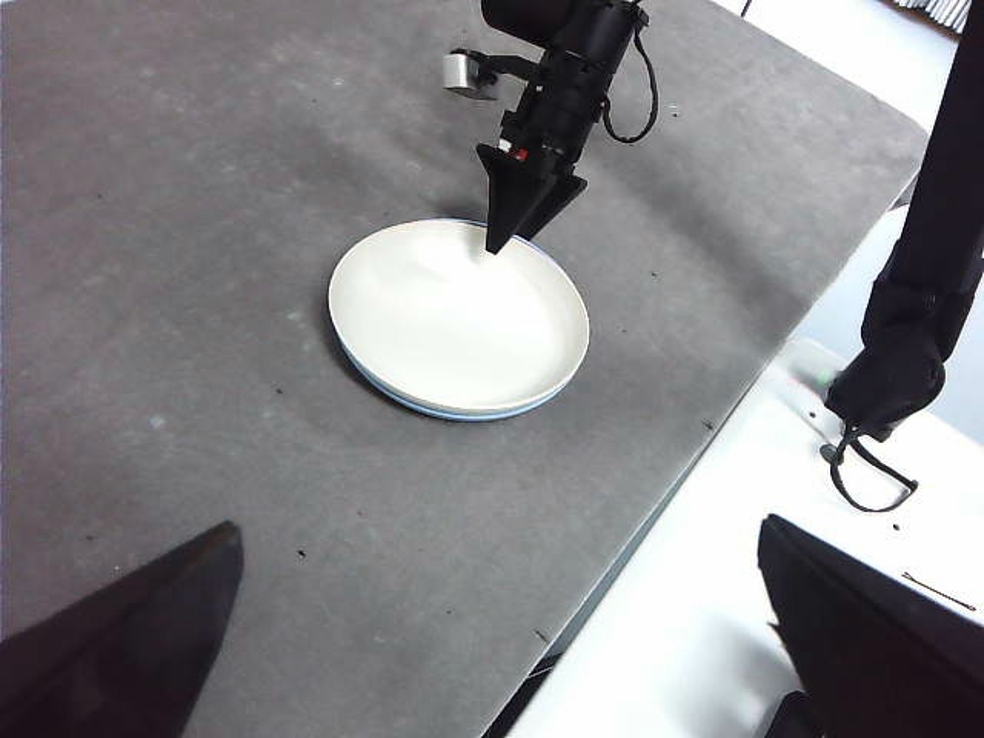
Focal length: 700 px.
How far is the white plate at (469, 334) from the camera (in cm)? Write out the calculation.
True size ~ 20.1 cm
Edges: (332, 319), (588, 319)
Size in pixels = 588 - 332 = 256 px
Distance = focal length * true size / size in pixels = 700 * 20.1 / 256 = 55.0 cm
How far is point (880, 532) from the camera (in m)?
0.531
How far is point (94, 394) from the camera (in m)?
0.472
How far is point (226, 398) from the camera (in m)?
0.489
